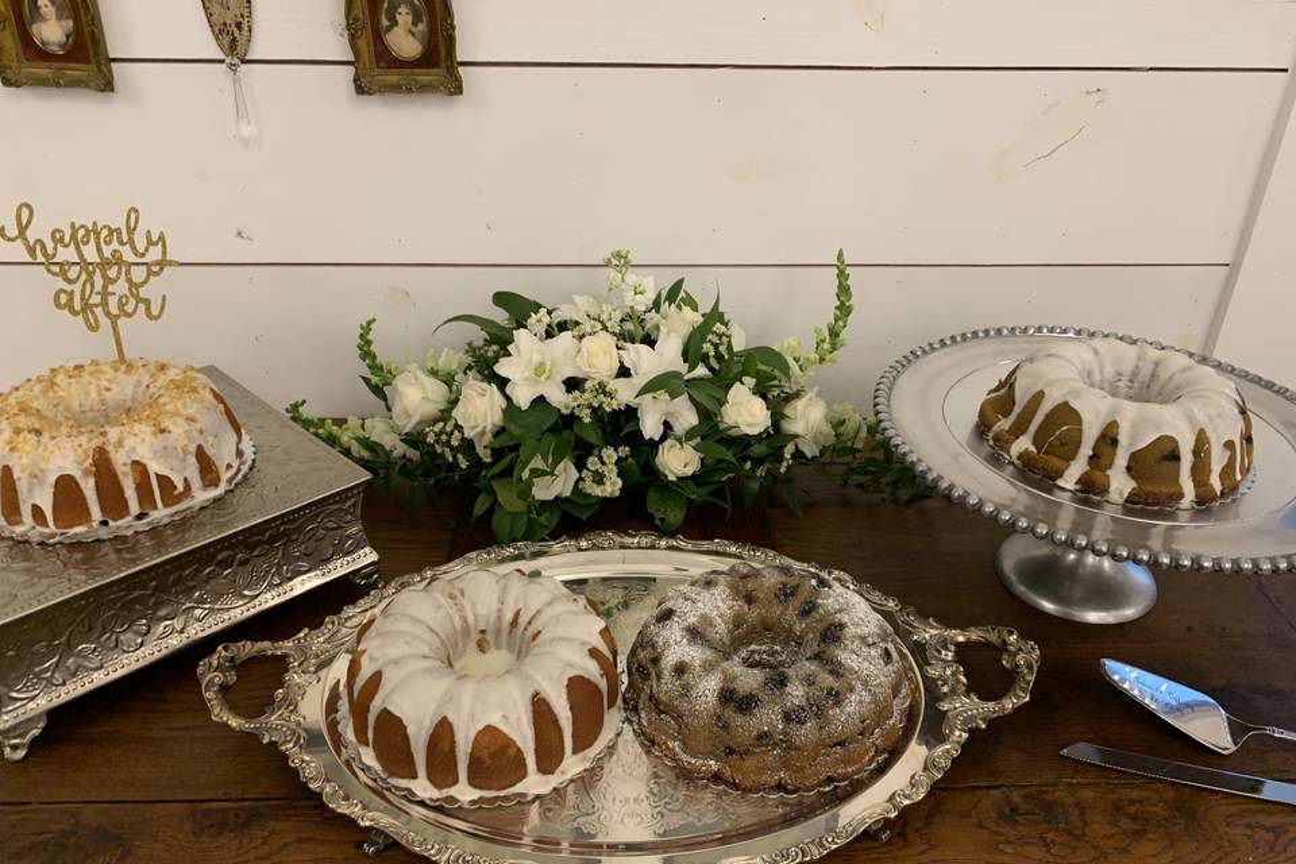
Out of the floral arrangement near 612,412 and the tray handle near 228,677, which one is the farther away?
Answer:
the floral arrangement
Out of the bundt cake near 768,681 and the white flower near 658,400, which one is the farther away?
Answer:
the white flower
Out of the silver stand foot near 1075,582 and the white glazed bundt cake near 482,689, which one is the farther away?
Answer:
the silver stand foot
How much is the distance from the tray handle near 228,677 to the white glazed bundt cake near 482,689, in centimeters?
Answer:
24.4 cm
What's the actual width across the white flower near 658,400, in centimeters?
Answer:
8.9 cm
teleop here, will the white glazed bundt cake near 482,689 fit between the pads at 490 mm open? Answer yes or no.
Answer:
yes
